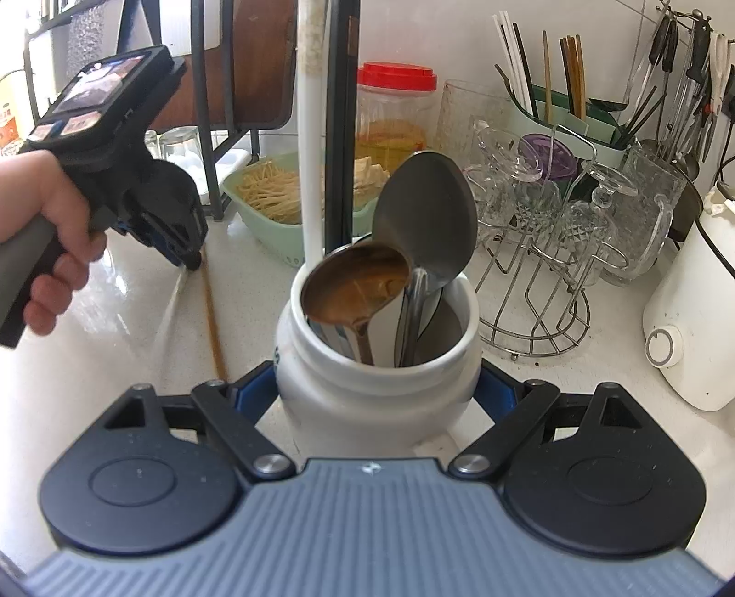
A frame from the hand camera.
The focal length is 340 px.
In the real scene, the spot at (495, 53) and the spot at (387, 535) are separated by 48.2 centimeters, point to point.
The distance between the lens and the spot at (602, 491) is 4.2 centimeters.
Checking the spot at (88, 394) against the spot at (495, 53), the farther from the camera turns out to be the spot at (495, 53).
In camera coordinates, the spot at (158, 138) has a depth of 35.4 centimeters.
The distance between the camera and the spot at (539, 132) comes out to 30.7 centimeters.
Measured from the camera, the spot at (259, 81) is 33.4 centimeters away.
